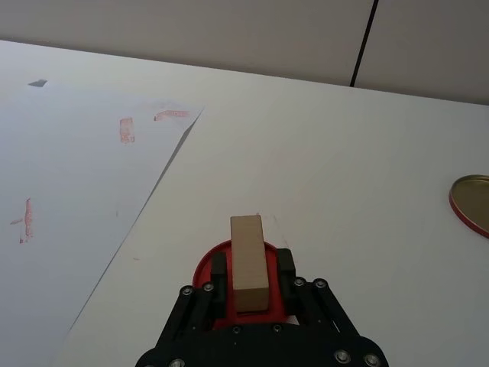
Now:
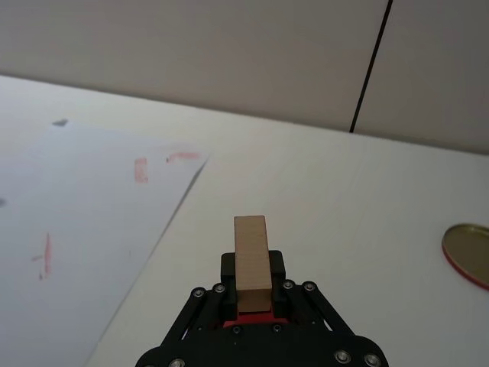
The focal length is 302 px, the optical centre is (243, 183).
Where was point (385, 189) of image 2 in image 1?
[388, 144]
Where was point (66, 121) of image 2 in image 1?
[44, 81]
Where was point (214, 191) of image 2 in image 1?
[206, 149]
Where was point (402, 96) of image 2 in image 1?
[407, 43]
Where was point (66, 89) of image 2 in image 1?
[43, 47]
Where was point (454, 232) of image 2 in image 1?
[462, 184]
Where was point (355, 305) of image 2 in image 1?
[358, 260]
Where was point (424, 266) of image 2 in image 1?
[430, 220]
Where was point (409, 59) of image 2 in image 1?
out of view
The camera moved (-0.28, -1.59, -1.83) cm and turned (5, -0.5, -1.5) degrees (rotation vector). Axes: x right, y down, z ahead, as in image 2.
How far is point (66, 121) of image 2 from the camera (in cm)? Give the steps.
Same point in image 1: (44, 81)
Lens distortion: small
With the camera's turn undone = (44, 81) rotated by (-5, 0.5, 1.5) degrees = (55, 105)
Shift in y = 105 − 121 = -16 px
Pixels from centre = 105 − 183 = -78 px
Depth = (focal length × move down − pixels from centre × move ahead) ÷ shift = (302 × (-1.59) − (-78) × (-1.83)) ÷ (-16) = (-480.18 − 142.74) ÷ (-16) = -622.92 ÷ (-16) = 38.9 cm
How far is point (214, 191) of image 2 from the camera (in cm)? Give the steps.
Same point in image 1: (206, 149)
Lens distortion: small
With the camera's turn undone = (206, 149) rotated by (-5, 0.5, 1.5) degrees = (209, 175)
Shift in y = 175 − 191 = -16 px
Pixels from centre = 175 − 183 = -8 px
Depth = (focal length × move down − pixels from centre × move ahead) ÷ shift = (302 × (-1.59) − (-8) × (-1.83)) ÷ (-16) = (-480.18 − 14.64) ÷ (-16) = -494.82 ÷ (-16) = 30.9 cm
